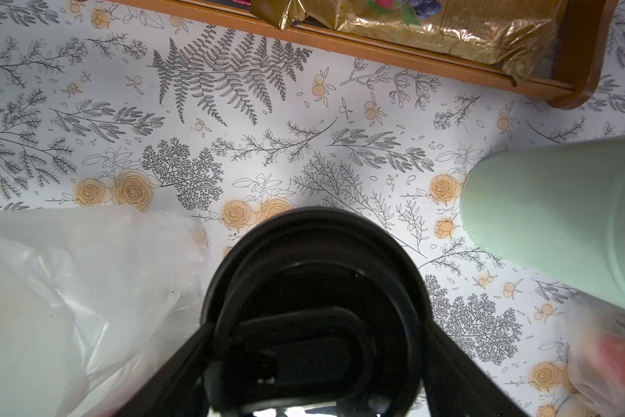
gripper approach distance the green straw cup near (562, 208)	7.8 centimetres
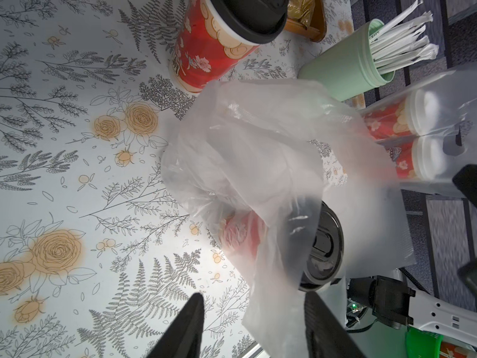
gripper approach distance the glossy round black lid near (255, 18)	15.3 centimetres
